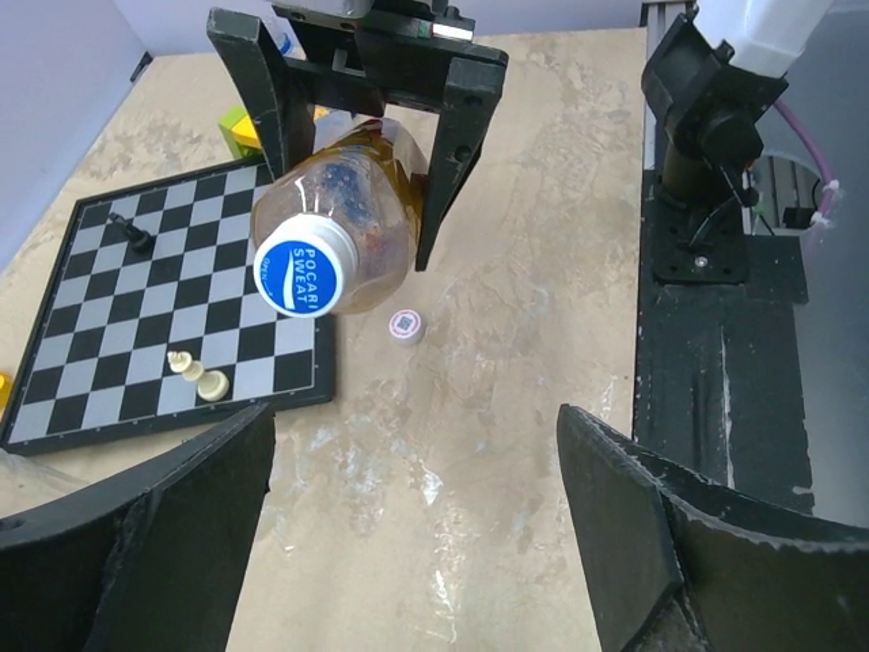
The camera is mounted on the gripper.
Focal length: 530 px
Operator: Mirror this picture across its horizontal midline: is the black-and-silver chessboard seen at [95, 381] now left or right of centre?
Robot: left
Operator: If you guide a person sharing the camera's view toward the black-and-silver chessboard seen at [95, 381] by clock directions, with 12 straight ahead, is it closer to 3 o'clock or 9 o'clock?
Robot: 9 o'clock
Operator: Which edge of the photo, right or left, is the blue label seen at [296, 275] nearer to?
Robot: left
